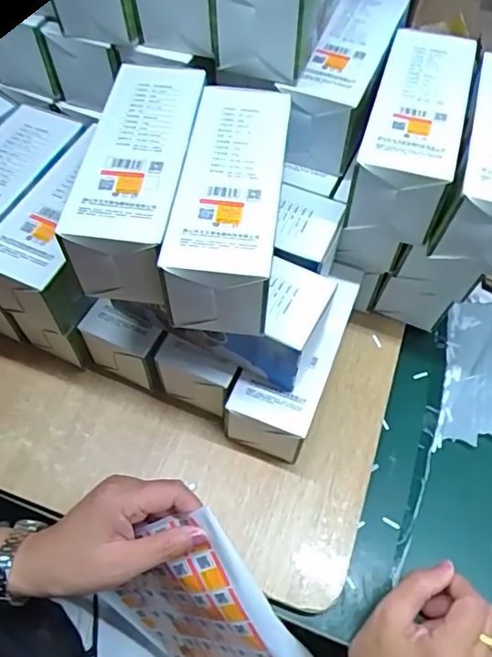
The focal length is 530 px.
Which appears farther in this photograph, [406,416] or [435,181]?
[406,416]

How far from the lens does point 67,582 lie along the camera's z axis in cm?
36.8

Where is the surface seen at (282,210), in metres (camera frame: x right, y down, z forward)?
(0.030, -0.098, 0.438)

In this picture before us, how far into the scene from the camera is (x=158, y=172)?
0.354 m

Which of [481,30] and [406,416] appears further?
[481,30]

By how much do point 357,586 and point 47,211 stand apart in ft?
1.306

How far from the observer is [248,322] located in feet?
1.171

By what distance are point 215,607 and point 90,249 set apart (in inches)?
11.48

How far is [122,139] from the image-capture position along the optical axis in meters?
0.368

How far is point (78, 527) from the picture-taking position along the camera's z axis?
1.258 feet

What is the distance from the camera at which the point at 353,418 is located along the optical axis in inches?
19.59

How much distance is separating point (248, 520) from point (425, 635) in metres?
0.155

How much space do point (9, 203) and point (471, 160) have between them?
0.359 m

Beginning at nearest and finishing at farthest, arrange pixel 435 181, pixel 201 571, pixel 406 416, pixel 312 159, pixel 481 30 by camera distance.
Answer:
pixel 435 181 → pixel 201 571 → pixel 312 159 → pixel 406 416 → pixel 481 30

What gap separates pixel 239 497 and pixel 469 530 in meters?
0.205

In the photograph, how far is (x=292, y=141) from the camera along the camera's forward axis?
0.444 metres

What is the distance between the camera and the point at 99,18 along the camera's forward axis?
39.8cm

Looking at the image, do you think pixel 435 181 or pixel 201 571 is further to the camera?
pixel 201 571

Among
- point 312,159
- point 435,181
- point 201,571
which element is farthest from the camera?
point 312,159

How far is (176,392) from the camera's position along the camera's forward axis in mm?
489

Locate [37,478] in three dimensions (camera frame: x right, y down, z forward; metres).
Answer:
(-0.181, 0.130, 0.460)

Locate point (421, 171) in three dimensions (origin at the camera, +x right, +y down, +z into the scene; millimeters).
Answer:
(122, -110, 368)

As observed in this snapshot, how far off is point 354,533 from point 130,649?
29.0 centimetres
